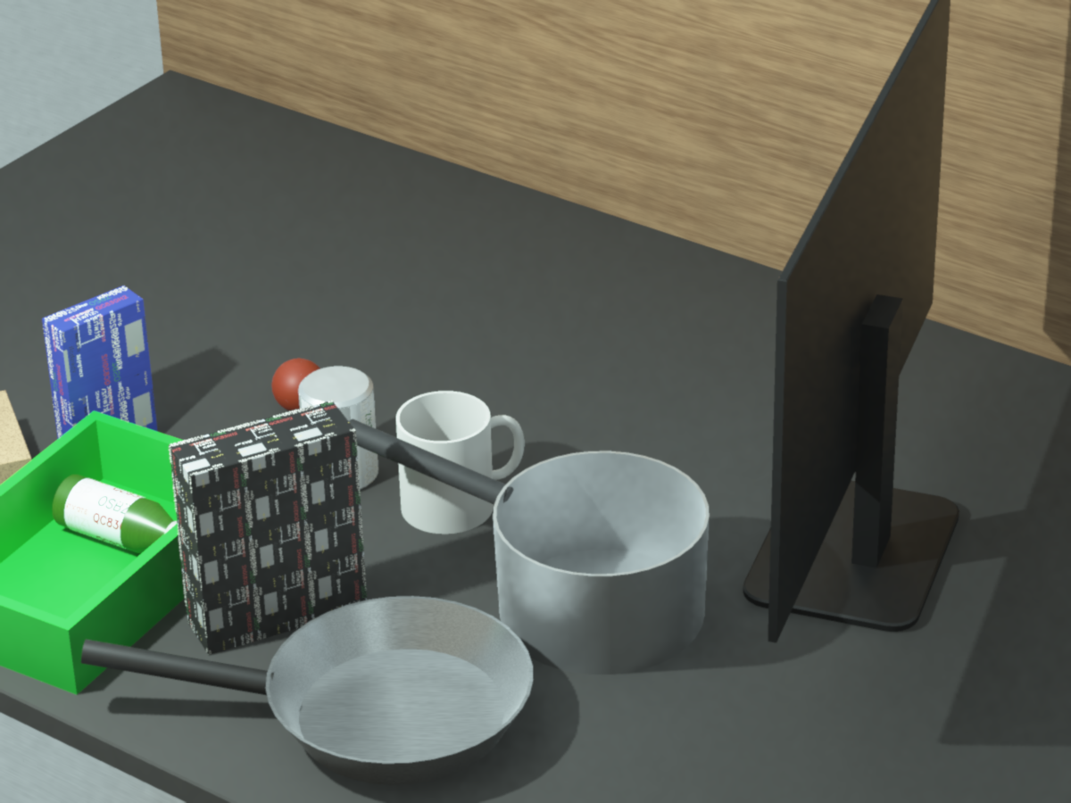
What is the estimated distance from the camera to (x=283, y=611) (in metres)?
2.833

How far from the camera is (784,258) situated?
132.68 inches

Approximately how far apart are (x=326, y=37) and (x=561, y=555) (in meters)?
0.955

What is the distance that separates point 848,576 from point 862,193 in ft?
1.358

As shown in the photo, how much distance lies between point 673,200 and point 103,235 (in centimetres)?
65.5

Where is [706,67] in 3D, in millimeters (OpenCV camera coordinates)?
(187, -365, 3308)

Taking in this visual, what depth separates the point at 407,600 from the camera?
9.228ft

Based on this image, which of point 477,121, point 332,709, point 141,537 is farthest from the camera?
point 477,121

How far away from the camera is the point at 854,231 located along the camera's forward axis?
8.724 feet

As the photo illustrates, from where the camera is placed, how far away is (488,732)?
2712mm

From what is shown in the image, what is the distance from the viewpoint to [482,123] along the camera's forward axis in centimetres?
354.8

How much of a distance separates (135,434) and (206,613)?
280 millimetres

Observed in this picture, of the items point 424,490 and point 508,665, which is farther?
point 424,490

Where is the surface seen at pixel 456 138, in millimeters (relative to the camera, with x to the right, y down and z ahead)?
(-94, -311, 3585)

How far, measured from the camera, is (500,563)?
2796mm

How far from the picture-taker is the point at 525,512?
2880mm

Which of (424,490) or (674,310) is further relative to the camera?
(674,310)
